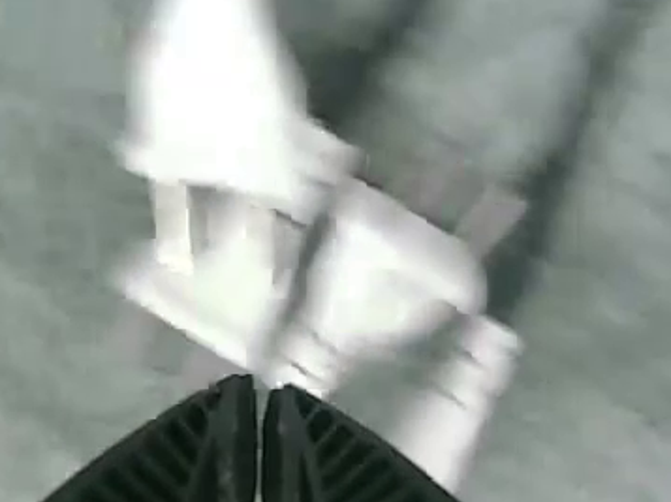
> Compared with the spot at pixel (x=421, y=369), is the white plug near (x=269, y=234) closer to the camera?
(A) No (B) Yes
(B) Yes
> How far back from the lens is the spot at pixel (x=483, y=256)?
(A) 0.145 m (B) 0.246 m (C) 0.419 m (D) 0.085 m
(A) 0.145 m
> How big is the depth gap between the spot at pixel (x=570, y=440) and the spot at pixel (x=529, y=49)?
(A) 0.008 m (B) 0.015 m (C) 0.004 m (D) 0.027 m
(D) 0.027 m
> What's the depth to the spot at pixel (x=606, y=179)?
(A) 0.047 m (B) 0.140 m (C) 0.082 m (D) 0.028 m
(B) 0.140 m
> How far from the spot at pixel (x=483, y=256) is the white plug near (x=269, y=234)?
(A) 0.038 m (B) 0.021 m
(A) 0.038 m
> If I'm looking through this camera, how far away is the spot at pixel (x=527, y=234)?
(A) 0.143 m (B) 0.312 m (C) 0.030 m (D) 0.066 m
(A) 0.143 m
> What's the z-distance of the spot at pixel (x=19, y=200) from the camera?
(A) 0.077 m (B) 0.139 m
(B) 0.139 m
